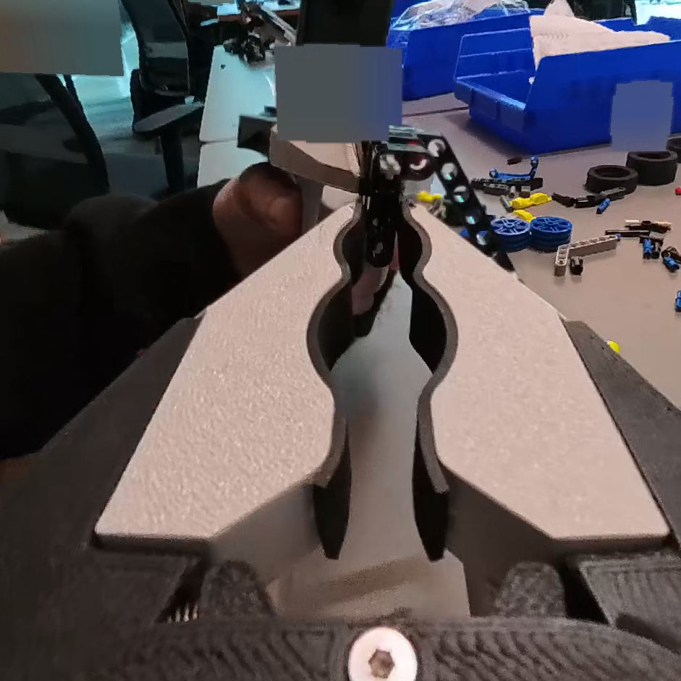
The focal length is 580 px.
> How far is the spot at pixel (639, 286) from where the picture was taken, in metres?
about 0.361 metres
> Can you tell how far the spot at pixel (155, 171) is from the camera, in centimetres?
about 147.1 centimetres
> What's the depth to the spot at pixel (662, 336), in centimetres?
about 31.7 centimetres
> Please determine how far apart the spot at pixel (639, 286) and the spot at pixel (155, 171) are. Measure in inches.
about 53.2 inches
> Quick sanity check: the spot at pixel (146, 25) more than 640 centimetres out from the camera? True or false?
false
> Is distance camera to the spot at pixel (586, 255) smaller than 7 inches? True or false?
false
